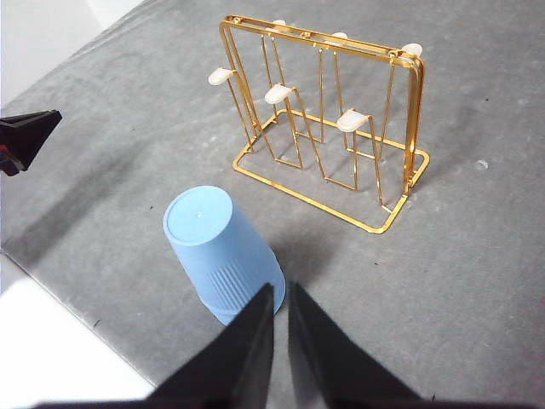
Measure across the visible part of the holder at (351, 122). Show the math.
True span ~ 19.1 cm
Edges: (304, 201), (334, 33)
Span in pixels = sqrt((334 - 304)**2 + (201 - 33)**2) = 171 px
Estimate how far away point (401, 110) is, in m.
0.517
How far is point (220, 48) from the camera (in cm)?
71.1
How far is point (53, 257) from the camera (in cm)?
49.8
